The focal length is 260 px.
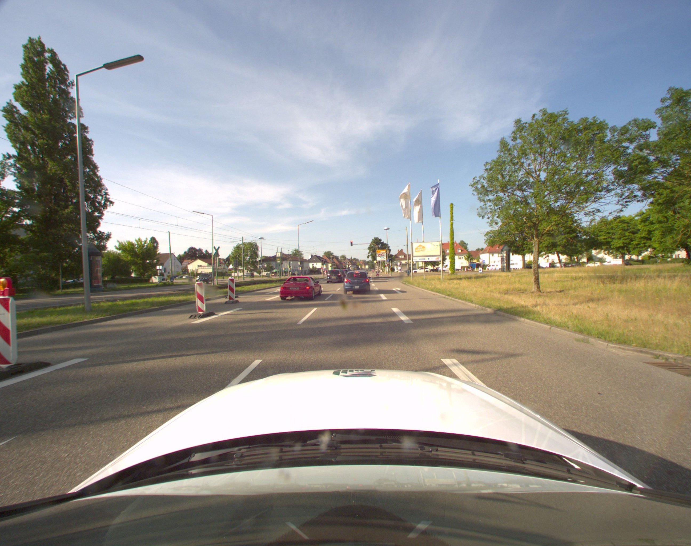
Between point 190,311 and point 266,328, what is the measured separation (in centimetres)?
501

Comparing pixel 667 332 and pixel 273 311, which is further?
pixel 273 311

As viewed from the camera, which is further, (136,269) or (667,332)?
(136,269)

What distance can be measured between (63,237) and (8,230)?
424 centimetres

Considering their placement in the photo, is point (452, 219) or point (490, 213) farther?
point (452, 219)

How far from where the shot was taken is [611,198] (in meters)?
10.7

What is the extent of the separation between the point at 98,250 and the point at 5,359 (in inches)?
1675

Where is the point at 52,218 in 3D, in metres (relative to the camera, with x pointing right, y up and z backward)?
(-34.79, 6.14, -30.23)

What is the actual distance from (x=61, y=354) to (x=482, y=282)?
26.2 meters

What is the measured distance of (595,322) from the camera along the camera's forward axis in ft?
21.9

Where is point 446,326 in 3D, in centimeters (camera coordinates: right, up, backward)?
(256, -144, -689)

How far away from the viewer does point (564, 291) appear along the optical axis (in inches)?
592

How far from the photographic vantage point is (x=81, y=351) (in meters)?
5.08

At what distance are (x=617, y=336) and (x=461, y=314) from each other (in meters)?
3.95

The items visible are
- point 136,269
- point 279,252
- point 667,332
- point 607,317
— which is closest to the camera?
point 667,332

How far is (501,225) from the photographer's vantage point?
1617 cm

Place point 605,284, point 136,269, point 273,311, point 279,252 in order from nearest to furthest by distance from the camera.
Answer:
point 273,311
point 605,284
point 279,252
point 136,269

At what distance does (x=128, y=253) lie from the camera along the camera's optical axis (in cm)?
5758

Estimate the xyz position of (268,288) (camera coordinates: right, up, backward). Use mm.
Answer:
(-7037, -1469, -22152)

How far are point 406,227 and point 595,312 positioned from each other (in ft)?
149

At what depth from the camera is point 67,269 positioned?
32.7m

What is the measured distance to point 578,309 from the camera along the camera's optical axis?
861 centimetres

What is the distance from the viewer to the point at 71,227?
3182 cm
